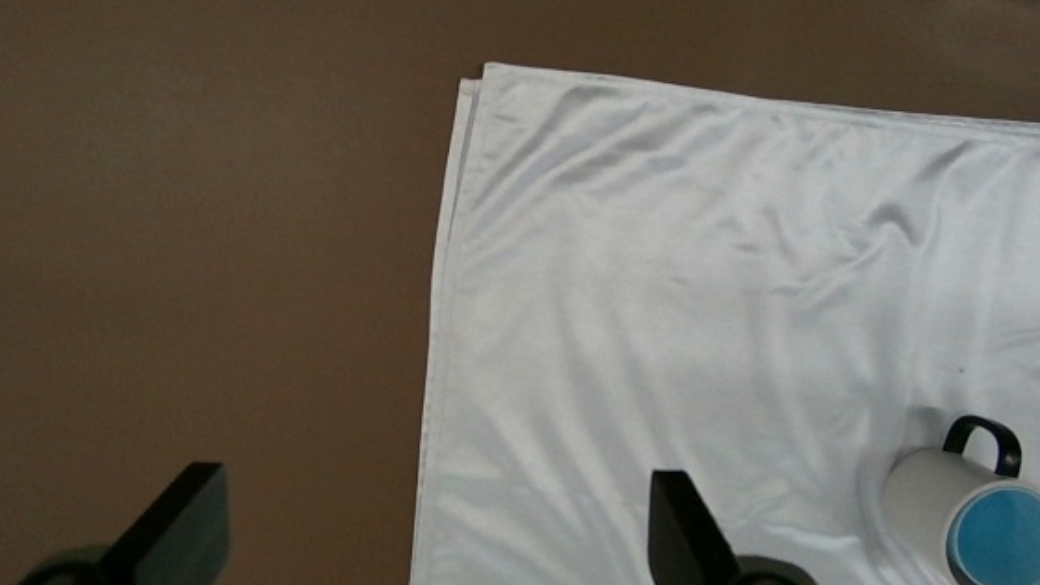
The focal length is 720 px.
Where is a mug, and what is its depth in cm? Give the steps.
Position in the image: (968, 519)
Edge pixels: (924, 560), (1027, 486)
Apparent size = sqrt((1027 - 924)^2 + (560 - 486)^2) = 127 px
True size ≈ 8.9 cm
Distance from the camera = focal length * true size / apparent size = 720 * 8.9 / 127 = 50.5 cm
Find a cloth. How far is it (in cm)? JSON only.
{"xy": [758, 296], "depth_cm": 58.6}
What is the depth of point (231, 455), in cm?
58.9
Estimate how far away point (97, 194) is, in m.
0.583
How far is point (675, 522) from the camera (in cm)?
12.9
